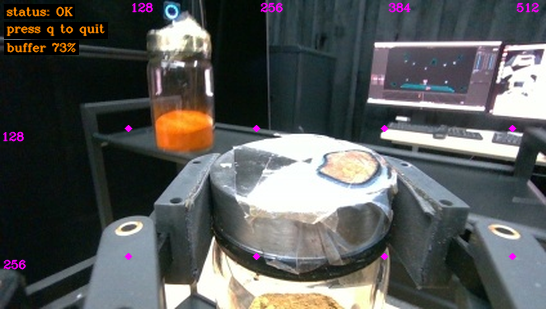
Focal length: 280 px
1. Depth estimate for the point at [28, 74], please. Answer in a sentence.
Seen from the camera, the point at [28, 74] lies at a depth of 3 feet.
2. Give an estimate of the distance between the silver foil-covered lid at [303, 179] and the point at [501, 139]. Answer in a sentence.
Between the silver foil-covered lid at [303, 179] and the point at [501, 139], the distance is 6 feet.
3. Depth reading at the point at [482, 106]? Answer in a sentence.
In this image, the depth of the point at [482, 106] is roughly 5 feet.
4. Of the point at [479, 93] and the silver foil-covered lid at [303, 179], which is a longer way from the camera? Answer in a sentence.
Comparing how far the point at [479, 93] and the silver foil-covered lid at [303, 179] are from the camera, the farther is the point at [479, 93].
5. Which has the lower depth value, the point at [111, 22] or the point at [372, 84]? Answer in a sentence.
Comparing the point at [111, 22] with the point at [372, 84], the nearer to the camera is the point at [111, 22].
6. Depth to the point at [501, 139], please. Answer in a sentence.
Along the camera's viewing axis, the point at [501, 139] is 5 feet out.
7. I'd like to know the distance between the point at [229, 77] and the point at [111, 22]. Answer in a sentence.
The vector from the point at [229, 77] to the point at [111, 22] has a length of 2 feet.
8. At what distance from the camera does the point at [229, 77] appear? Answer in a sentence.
The point at [229, 77] has a depth from the camera of 5 feet.
